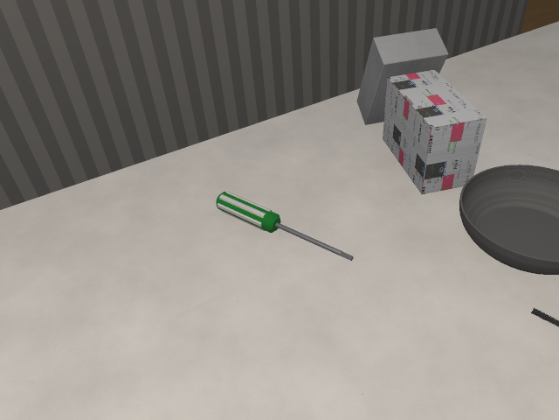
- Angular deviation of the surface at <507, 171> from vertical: 8 deg
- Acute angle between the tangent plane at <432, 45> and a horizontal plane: 25 deg
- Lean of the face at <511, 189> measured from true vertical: 39 deg
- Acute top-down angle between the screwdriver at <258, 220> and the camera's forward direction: 50 deg
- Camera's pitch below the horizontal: 40 deg
